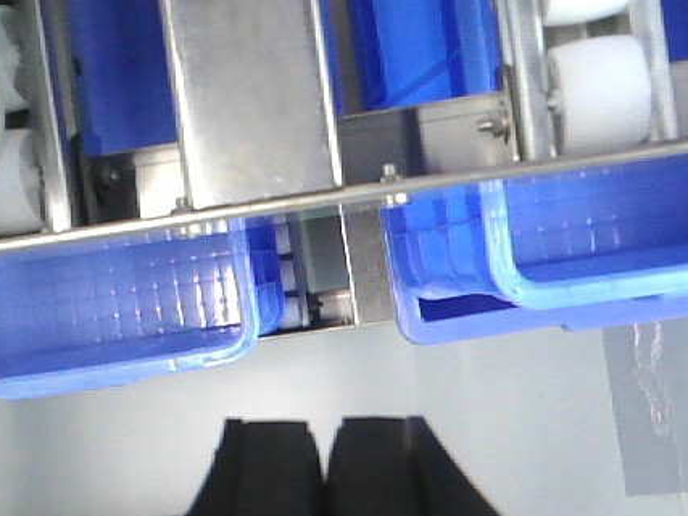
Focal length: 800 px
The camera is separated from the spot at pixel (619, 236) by 0.823 metres.
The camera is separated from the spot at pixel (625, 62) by 0.224 metres.
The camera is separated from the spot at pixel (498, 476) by 1.003 metres.
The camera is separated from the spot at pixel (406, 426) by 0.112 metres.
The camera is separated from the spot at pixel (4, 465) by 0.978 metres.
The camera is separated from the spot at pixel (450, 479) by 0.098 metres.
